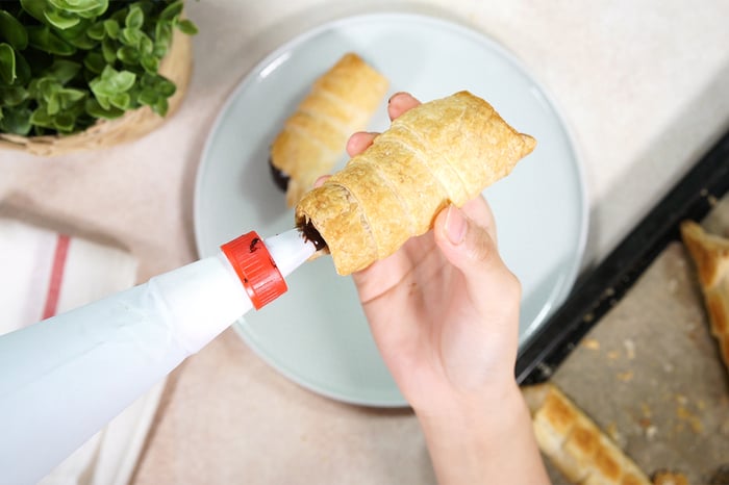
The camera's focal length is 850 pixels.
Query: How far back from the lens is the red nozzle cap?
Result: Roughly 387 mm.
Query: Need the closer of the light blue ceramic plate and the baked puff pastry roll at column 410, row 178 to the camera.
Result: The baked puff pastry roll is nearer the lens.
Query: Would the baked puff pastry roll at column 410, row 178 go between two walls 40 mm apart? True or false?
Result: false
Query: For a 400 mm opening, is the light blue ceramic plate narrow enough? True or false?
Result: true
